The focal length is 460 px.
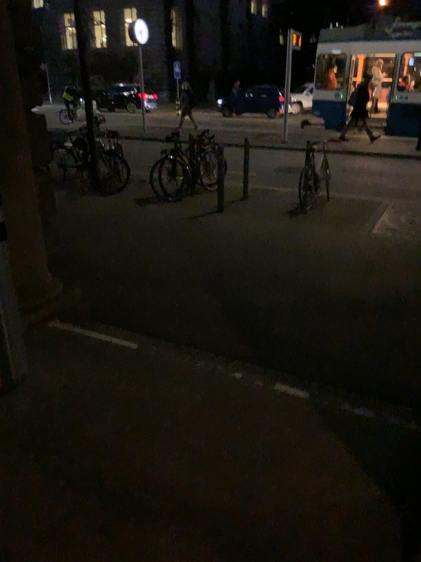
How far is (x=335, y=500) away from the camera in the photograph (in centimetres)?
177

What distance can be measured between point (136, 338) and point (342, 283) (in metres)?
2.13

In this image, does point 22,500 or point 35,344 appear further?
point 35,344

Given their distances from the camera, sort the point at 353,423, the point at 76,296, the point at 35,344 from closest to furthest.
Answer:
the point at 353,423
the point at 35,344
the point at 76,296

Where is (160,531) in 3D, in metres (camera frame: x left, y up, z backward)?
(0.18, -0.91, -1.65)

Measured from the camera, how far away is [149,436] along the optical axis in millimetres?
2100

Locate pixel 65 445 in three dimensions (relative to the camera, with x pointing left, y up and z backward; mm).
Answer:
(633, -751, -2043)

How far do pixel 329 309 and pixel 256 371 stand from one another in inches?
50.3

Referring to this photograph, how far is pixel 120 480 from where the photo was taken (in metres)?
1.86

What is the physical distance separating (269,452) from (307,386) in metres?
0.64

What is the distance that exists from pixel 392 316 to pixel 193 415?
2084 mm

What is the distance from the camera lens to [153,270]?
4.48 m

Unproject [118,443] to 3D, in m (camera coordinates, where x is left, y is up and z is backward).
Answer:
(0.40, -0.75, -2.06)

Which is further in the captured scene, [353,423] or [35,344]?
[35,344]

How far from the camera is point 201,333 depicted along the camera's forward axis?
3326mm

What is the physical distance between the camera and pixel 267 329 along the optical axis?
3389 mm

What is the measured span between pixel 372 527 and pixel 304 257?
345 cm

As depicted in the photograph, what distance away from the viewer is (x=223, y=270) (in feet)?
14.8

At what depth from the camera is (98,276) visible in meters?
4.28

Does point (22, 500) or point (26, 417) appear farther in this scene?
point (26, 417)

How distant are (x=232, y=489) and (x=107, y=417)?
72cm

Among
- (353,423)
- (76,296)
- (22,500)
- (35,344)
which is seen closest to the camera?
(22,500)

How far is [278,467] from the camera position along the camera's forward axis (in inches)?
75.9
